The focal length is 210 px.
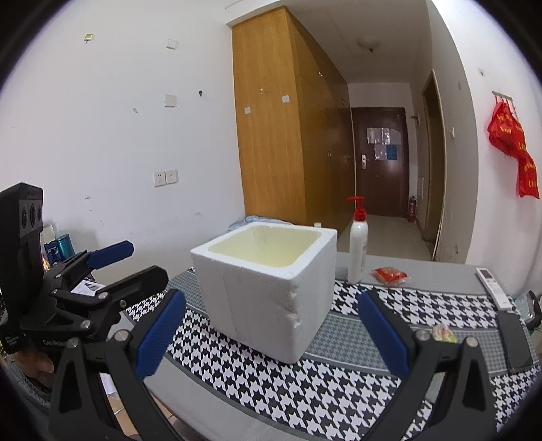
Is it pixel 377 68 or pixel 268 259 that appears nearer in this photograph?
pixel 268 259

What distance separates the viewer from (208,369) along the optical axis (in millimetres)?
259

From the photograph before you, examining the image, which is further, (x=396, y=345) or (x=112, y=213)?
(x=112, y=213)

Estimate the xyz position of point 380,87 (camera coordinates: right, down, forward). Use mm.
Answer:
(2002, -2620, 2722)

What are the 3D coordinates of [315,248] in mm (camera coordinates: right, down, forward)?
(60, 24, 278)

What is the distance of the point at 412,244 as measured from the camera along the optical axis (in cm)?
224.3

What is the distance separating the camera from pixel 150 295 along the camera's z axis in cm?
11.6

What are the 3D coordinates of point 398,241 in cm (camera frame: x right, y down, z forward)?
(169.3, 13.8, 239.4)

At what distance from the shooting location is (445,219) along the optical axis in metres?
1.459

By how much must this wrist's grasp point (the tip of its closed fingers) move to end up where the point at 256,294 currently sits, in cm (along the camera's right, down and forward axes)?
(-1.9, 4.0, 11.5)

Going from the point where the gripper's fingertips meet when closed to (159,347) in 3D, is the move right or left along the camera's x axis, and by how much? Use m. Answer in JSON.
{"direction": "left", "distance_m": 0.051}

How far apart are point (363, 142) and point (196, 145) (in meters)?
3.125

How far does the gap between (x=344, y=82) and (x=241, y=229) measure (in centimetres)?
375.5

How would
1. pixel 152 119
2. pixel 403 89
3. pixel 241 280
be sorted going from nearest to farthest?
pixel 241 280 → pixel 152 119 → pixel 403 89

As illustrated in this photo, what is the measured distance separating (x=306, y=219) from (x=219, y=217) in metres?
0.686

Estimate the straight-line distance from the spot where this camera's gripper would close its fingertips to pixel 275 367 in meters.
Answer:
0.214

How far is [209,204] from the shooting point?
4.945 feet

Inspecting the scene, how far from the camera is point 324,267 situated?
11.60 inches

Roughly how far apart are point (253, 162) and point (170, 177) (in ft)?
2.415

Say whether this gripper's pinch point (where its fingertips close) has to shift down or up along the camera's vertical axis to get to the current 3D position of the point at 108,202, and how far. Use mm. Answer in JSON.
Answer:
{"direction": "up", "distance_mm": 192}

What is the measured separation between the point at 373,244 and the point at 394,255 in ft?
1.277

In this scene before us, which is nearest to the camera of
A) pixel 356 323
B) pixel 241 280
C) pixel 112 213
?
pixel 241 280

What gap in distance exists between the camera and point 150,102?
0.945m

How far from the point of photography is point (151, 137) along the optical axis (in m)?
1.017

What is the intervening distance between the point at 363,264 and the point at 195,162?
129.7 centimetres

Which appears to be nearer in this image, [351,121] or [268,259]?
[268,259]

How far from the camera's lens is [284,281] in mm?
215
